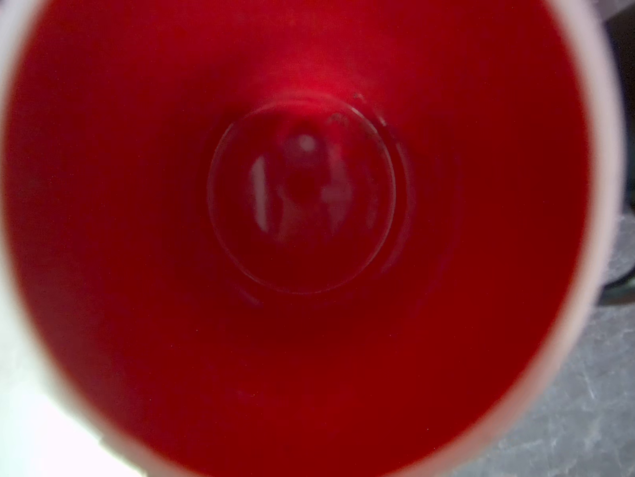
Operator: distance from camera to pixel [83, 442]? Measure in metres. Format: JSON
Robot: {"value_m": 0.150}
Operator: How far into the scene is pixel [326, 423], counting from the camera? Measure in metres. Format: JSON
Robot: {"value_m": 0.049}
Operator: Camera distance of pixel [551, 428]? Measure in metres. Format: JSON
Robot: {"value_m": 0.203}
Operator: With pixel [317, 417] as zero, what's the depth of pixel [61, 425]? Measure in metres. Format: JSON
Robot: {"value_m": 0.096}
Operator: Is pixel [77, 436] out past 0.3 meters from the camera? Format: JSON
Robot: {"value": false}
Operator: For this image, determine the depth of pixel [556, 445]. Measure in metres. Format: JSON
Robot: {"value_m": 0.204}
